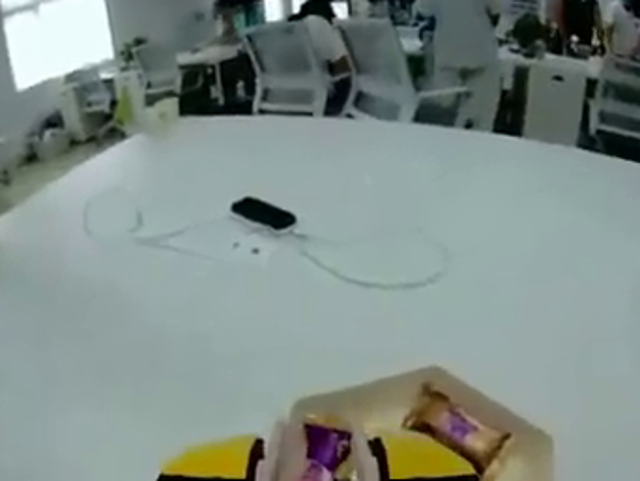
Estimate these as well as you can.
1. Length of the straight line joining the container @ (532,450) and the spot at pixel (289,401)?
My estimate is 20.0 cm.
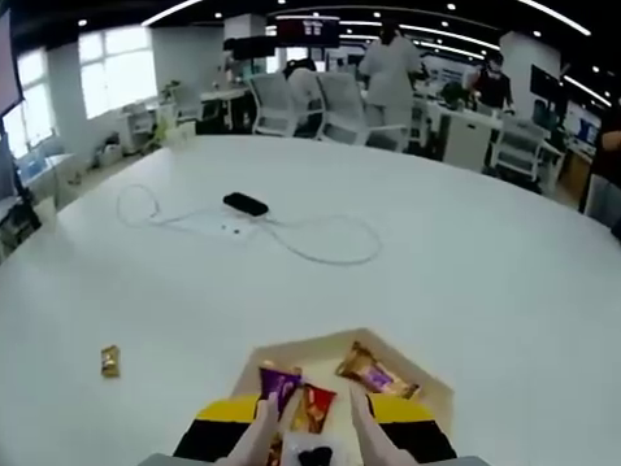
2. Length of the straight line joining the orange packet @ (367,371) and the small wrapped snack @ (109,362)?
My estimate is 30.1 cm.
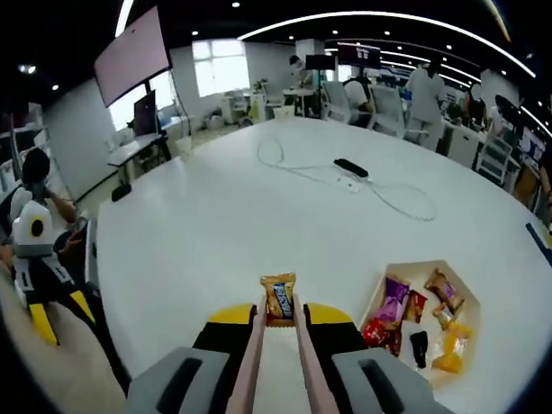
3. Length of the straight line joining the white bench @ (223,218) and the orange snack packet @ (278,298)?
My estimate is 29.7 cm.
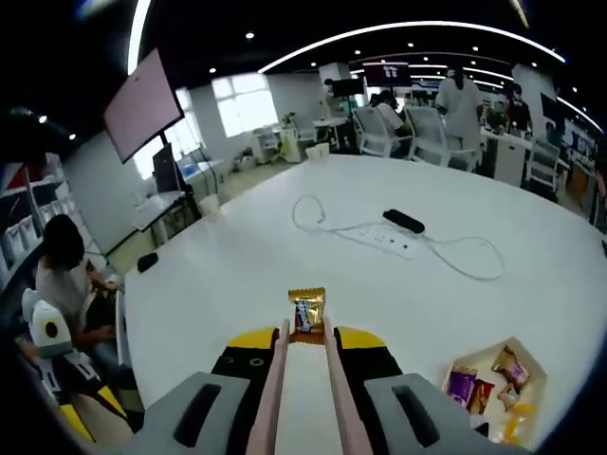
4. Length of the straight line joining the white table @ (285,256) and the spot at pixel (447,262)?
My estimate is 34.4 cm.
